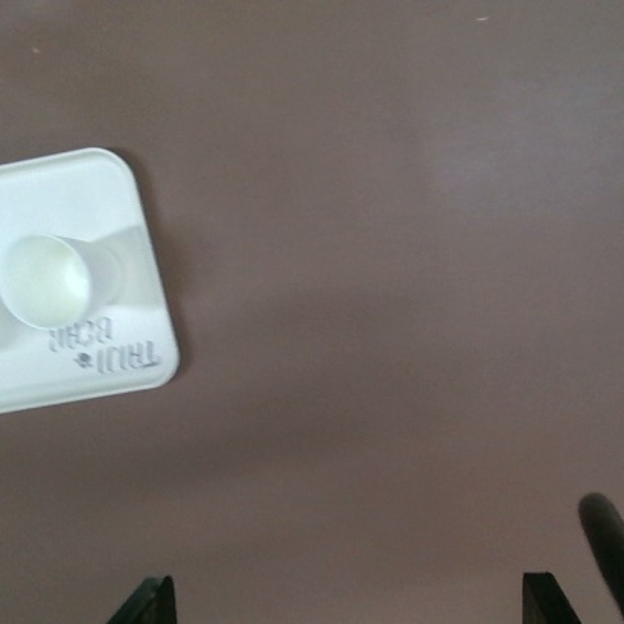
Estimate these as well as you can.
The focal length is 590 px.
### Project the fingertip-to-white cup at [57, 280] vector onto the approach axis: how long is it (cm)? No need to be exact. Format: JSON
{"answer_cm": 35}

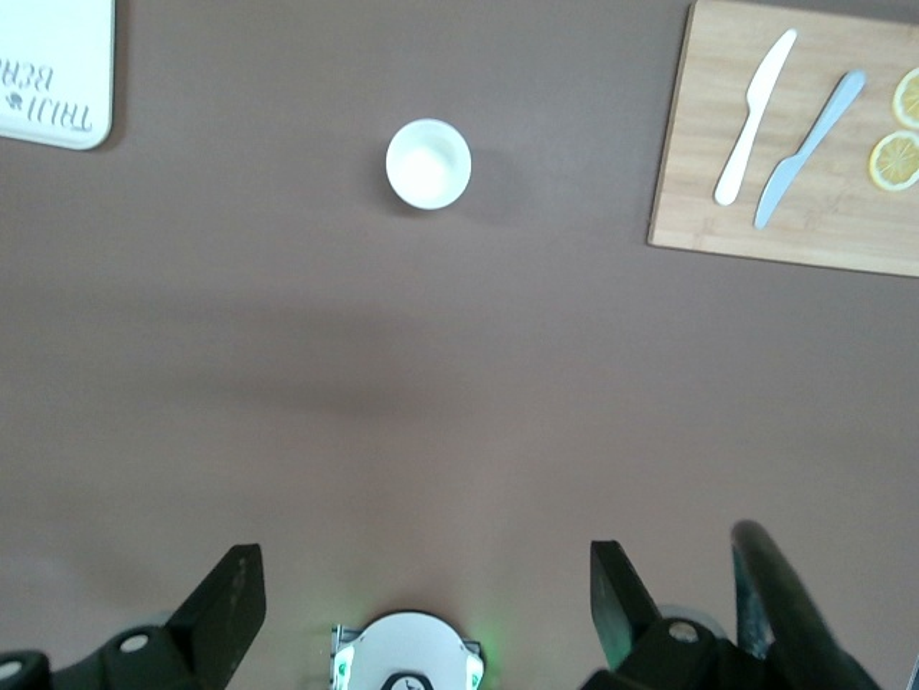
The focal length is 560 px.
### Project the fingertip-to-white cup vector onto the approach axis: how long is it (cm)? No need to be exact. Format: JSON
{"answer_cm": 39}

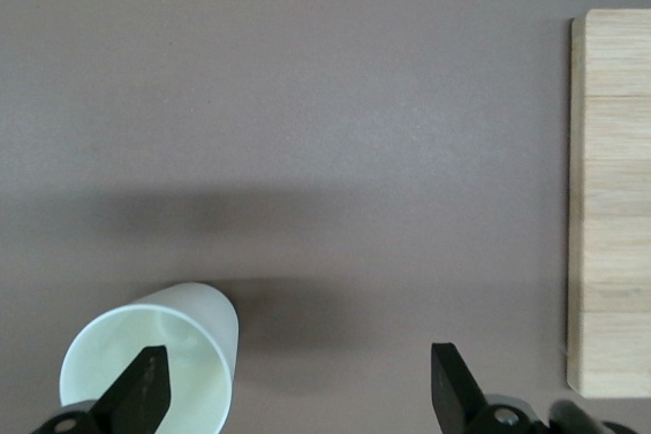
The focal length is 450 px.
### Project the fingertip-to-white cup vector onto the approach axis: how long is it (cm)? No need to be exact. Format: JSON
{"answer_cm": 3}

